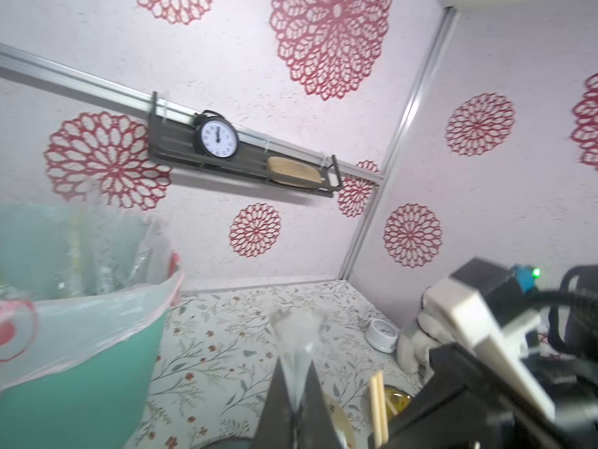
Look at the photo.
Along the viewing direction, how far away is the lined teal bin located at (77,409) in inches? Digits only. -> 10.6
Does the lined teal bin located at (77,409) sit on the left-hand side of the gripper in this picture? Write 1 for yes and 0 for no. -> 1
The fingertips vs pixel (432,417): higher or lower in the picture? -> higher
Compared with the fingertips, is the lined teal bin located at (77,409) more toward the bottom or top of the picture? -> bottom
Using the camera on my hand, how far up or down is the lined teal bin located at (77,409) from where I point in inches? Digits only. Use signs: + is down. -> +7.9
